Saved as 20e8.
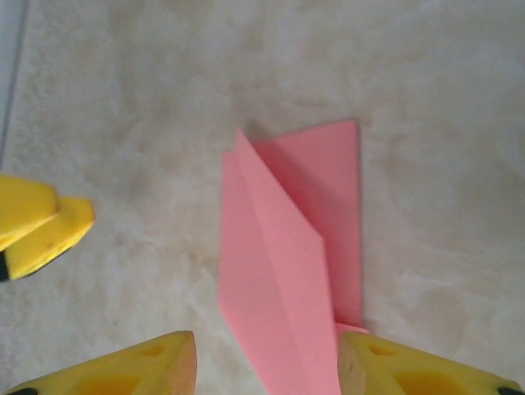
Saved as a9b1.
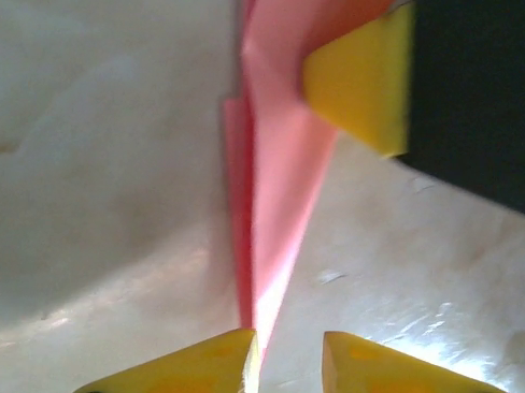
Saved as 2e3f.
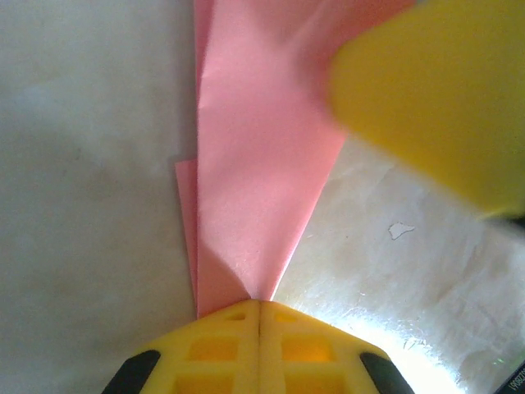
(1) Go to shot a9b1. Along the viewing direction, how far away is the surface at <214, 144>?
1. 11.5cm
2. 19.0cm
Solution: 1. 11.5cm
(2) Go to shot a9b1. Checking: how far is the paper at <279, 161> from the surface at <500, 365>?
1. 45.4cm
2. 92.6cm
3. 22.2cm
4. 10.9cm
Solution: 3. 22.2cm
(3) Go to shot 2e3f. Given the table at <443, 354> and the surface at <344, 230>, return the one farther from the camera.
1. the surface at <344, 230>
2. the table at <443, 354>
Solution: 2. the table at <443, 354>
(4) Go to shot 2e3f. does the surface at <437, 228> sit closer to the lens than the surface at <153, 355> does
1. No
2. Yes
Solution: 1. No
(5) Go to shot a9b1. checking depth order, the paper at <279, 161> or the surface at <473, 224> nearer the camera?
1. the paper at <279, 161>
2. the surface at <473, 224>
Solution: 1. the paper at <279, 161>
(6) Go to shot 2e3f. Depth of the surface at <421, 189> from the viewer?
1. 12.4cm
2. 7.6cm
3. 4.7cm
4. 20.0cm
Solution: 1. 12.4cm
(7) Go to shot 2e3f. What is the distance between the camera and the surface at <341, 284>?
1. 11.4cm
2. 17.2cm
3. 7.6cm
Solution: 1. 11.4cm
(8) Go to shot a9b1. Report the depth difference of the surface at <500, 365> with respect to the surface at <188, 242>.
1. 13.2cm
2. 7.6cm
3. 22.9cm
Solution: 1. 13.2cm
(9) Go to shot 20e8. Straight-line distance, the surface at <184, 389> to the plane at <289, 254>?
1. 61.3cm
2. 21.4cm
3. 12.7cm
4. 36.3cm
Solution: 3. 12.7cm
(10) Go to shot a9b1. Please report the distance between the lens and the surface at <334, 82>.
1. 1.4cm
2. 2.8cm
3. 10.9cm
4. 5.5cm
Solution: 3. 10.9cm
